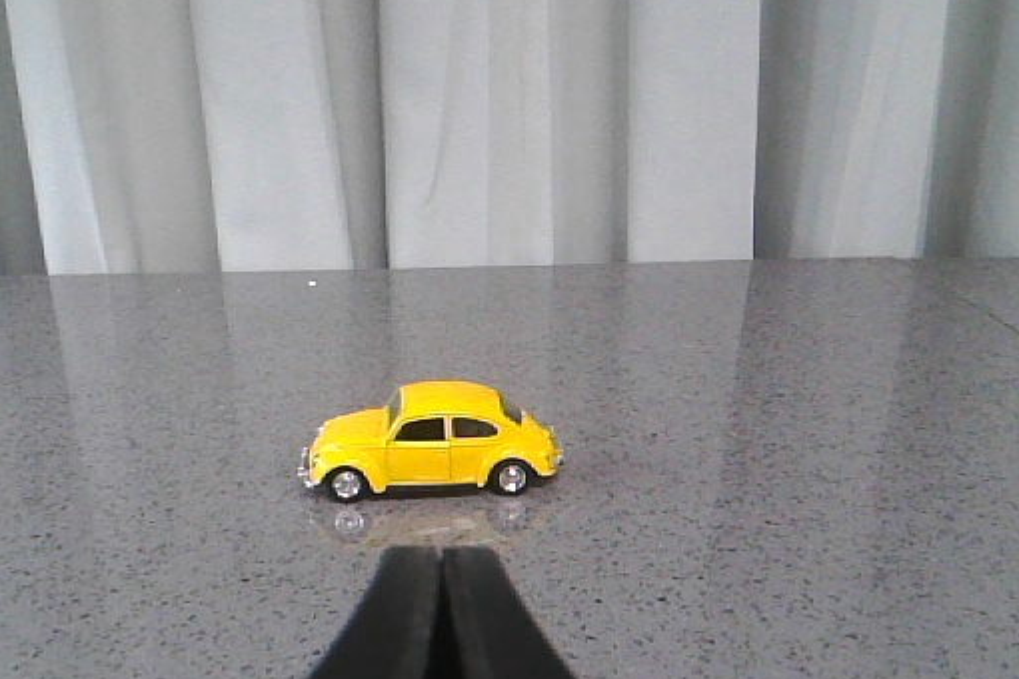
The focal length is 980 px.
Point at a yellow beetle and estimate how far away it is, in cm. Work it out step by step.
Location: (442, 432)
Edges: (311, 445), (554, 434)
Span in the image = √((554 − 311)² + (445 − 434)²) = 243 px
Actual span ≈ 10.5 cm
Distance from the camera = focal length × actual span / span in the image = 980 × 10.5 / 243 = 42.3 cm
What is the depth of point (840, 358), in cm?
55.8
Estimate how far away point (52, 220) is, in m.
0.754
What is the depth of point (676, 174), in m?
0.728
